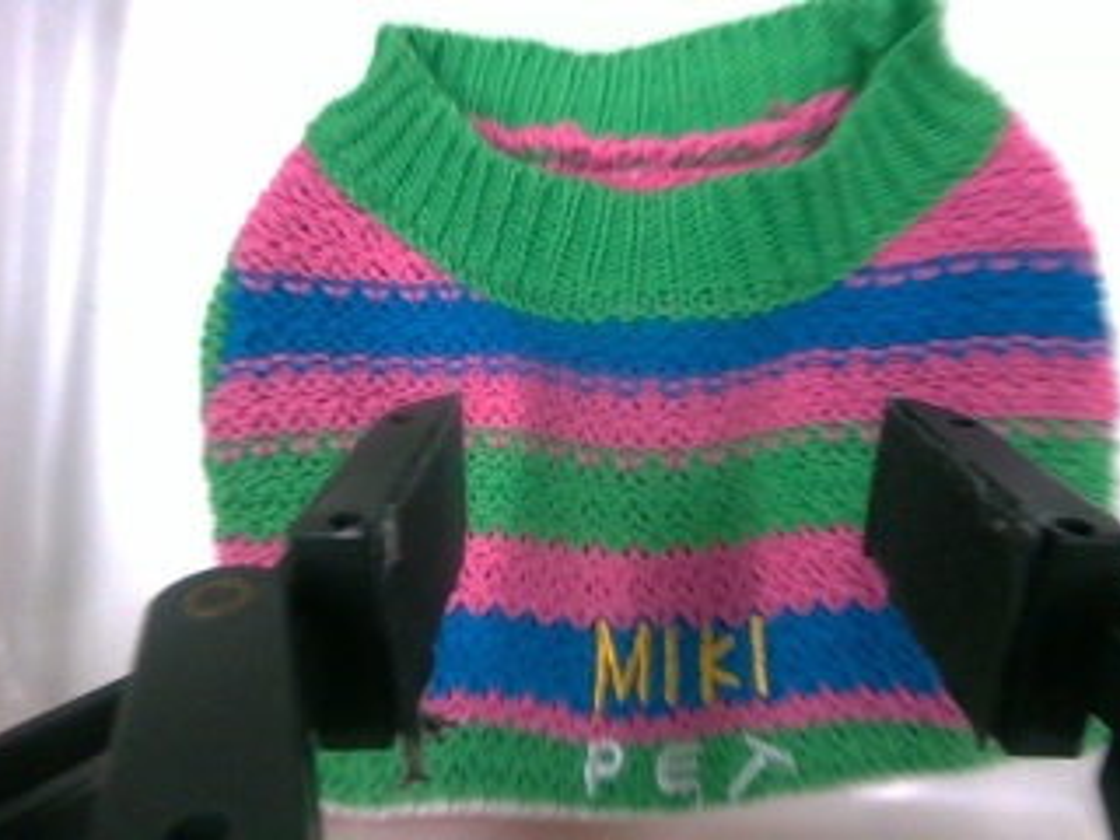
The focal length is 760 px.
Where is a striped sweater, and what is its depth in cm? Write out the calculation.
Position in the image: (684, 239)
Edge pixels: (209, 439), (1114, 381)
Size in the image = √((1114 - 209)² + (439 - 381)²) = 907 px
Real size ≈ 15.3 cm
Depth = focal length · real size / size in the image = 760 · 15.3 / 907 = 12.8 cm
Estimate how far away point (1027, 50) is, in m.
0.15
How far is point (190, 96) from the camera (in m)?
0.15
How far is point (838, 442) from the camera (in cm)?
12.6
